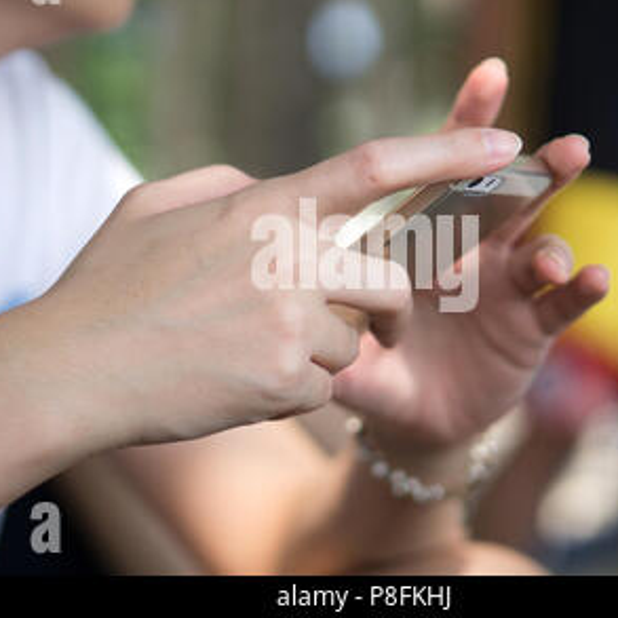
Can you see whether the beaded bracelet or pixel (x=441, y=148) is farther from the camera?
the beaded bracelet

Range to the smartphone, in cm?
65.6 cm

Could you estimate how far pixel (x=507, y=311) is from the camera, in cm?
70.1 cm

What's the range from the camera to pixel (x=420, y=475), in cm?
74.9 cm

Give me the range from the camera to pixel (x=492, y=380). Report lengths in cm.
70.9 cm

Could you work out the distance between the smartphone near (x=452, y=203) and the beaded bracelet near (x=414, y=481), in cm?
14.8 cm

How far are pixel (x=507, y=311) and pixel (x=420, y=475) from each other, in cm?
9.3 cm

